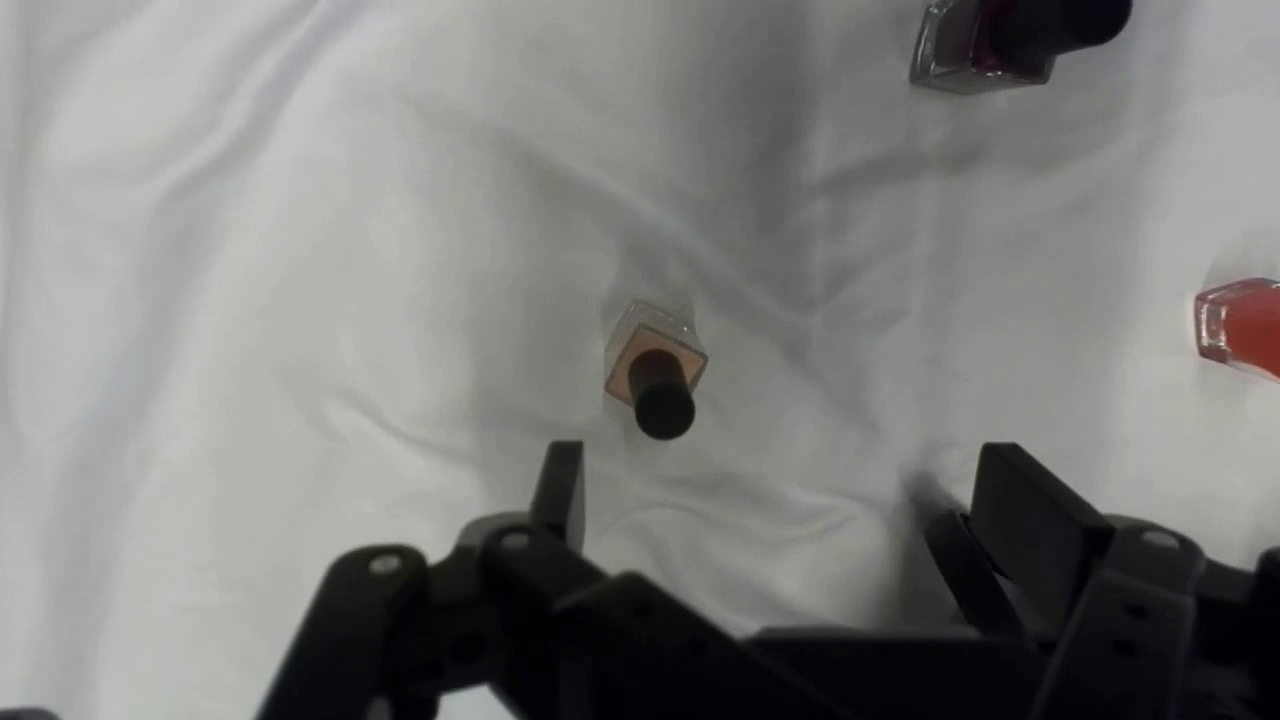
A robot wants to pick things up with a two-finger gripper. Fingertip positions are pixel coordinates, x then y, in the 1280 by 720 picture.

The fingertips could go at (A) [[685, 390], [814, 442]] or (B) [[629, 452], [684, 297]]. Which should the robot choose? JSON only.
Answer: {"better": "B", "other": "finger_hits_object"}

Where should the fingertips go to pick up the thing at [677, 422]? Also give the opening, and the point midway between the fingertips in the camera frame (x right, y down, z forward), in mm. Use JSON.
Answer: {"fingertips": [[595, 391], [718, 363]], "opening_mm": 40, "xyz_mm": [4, 4, 235]}

